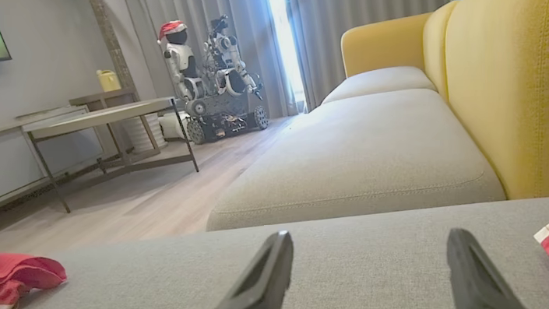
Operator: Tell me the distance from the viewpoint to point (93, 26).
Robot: around 3.8 m
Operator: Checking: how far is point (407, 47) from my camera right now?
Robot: around 2.7 m
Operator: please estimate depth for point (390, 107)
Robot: around 1.2 m
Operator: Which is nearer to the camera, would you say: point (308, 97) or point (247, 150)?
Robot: point (247, 150)
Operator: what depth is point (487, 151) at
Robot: around 0.7 m
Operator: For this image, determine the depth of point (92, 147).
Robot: around 3.0 m
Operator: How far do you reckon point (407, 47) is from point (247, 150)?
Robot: around 1.4 m
